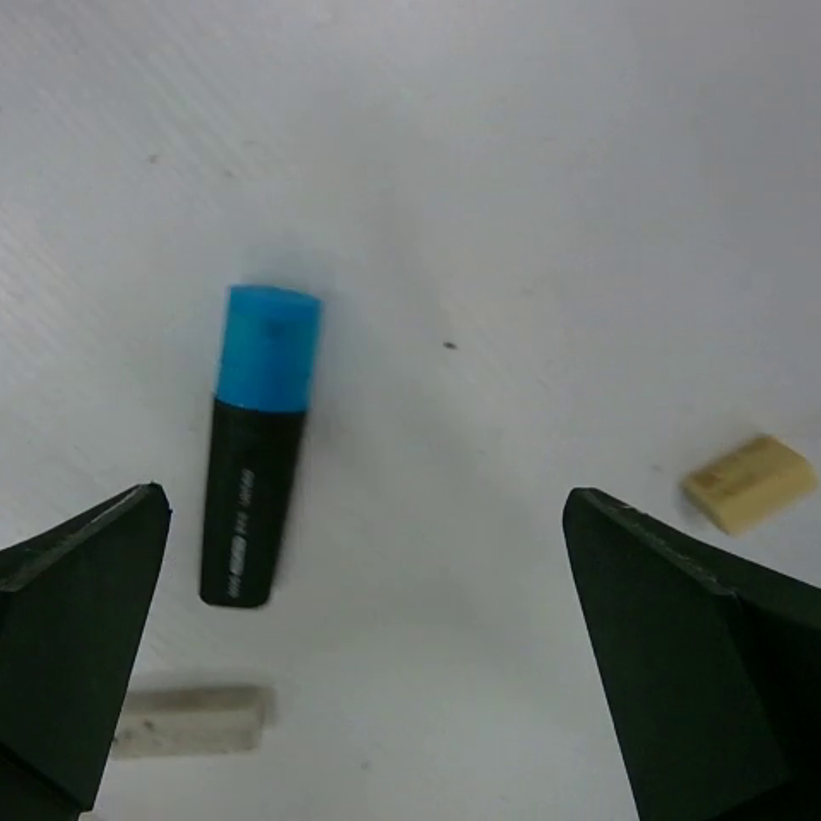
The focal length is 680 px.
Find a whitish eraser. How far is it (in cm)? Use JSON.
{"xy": [189, 720], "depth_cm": 23.5}
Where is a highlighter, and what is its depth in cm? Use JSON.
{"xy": [257, 448], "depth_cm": 19.5}
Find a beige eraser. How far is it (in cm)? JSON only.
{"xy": [748, 481], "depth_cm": 21.3}
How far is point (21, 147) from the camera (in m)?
0.173
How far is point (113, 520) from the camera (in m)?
0.122
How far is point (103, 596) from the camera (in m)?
0.118
